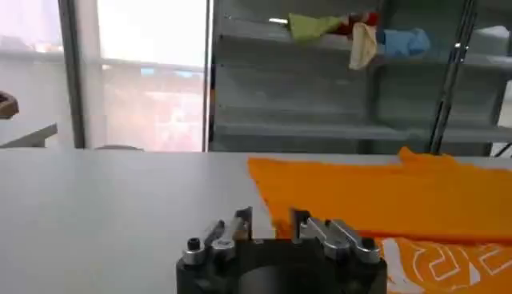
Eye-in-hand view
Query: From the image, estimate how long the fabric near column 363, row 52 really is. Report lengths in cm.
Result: Roughly 15.9 centimeters
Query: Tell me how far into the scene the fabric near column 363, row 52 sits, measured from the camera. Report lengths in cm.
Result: Roughly 104.7 centimeters
